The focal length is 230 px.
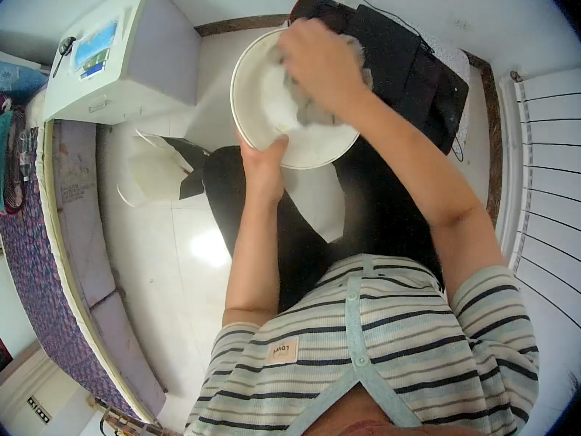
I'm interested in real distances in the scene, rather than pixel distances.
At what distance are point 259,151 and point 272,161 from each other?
21mm

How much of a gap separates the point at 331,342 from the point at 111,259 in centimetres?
114.5

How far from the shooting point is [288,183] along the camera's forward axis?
0.814 meters

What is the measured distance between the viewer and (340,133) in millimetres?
317

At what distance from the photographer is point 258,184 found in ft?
0.946

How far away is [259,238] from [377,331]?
0.682 ft

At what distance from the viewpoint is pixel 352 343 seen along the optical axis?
0.622ft

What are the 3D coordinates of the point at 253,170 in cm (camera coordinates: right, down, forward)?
(-4.7, -6.0, 28.1)

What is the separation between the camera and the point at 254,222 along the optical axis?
321mm

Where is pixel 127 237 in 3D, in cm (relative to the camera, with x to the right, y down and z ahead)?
(-77.1, 9.8, 87.0)

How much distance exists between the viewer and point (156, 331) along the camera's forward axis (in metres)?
1.017

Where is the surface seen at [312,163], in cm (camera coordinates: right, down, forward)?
(3.1, -7.8, 31.8)

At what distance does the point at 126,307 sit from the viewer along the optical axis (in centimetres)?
94.2

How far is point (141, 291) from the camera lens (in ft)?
3.128

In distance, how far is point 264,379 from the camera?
0.186 m

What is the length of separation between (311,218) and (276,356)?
2.198 ft
